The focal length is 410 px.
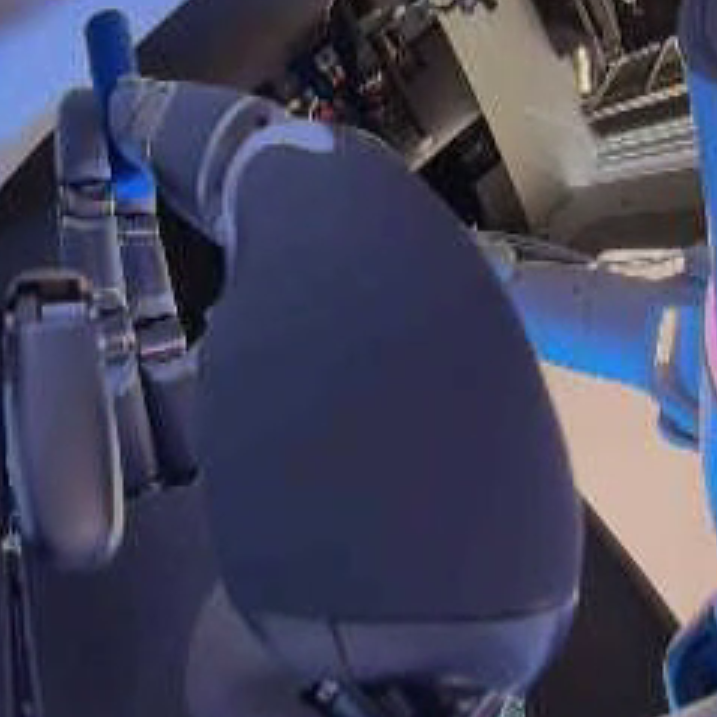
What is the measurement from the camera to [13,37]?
8.2cm

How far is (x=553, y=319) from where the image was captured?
1.414 feet

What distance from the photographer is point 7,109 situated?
11.4cm

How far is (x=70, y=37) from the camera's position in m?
0.111

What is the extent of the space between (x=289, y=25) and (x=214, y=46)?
15.7 cm

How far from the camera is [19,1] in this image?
7.1 cm

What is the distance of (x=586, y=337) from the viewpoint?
408 mm

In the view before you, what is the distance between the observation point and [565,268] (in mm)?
429

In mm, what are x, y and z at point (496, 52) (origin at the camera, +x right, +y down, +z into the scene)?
(1077, -1610, 2485)

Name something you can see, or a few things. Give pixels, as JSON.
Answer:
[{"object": "small blue peg", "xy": [115, 64]}]

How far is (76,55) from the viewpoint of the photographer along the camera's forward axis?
12.7cm

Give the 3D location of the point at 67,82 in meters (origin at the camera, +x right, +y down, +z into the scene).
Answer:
(-0.139, -0.106, 0.140)
